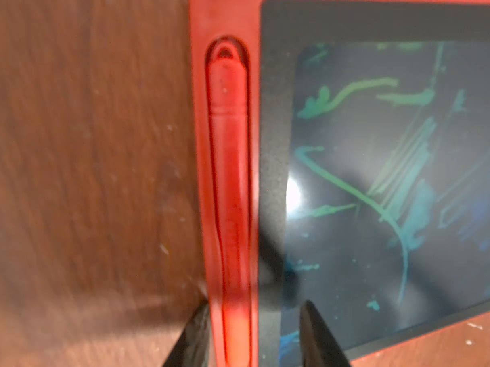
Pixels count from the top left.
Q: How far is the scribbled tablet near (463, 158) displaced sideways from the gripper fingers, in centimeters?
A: 7.2 to the right
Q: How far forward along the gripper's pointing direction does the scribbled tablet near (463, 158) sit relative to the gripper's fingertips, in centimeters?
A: 2.2
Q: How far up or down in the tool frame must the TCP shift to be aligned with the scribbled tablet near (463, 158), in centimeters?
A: 4.4 up
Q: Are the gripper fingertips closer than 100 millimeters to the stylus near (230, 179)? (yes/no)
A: Yes
